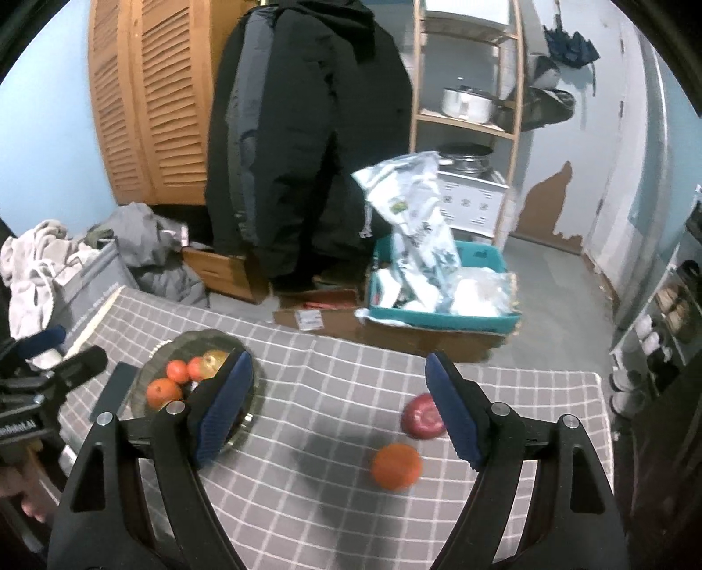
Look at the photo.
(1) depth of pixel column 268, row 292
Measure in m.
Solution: approx. 1.062 m
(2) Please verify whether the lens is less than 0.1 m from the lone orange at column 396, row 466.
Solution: no
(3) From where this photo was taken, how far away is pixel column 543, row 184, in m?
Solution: approx. 1.165 m
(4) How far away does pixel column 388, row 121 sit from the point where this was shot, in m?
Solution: approx. 0.592 m
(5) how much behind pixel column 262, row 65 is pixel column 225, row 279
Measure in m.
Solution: approx. 0.534 m
